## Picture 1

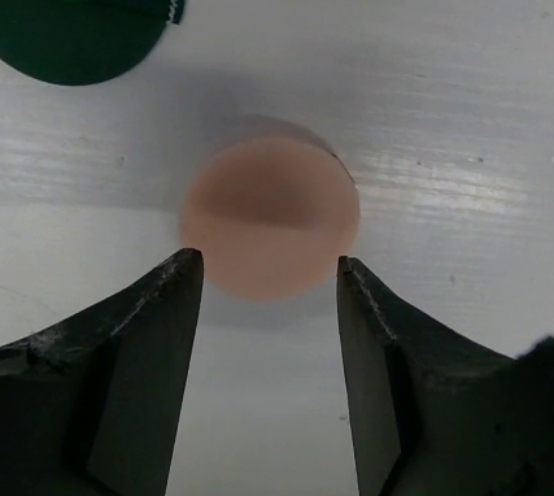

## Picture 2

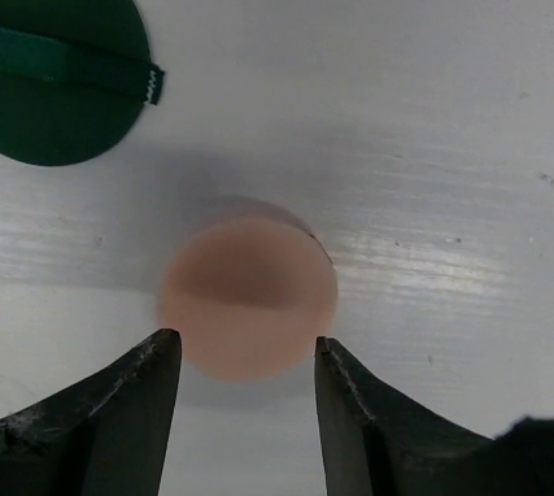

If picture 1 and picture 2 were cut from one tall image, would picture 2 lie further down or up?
up

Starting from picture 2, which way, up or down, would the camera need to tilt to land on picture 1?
down

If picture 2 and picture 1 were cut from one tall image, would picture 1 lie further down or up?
down

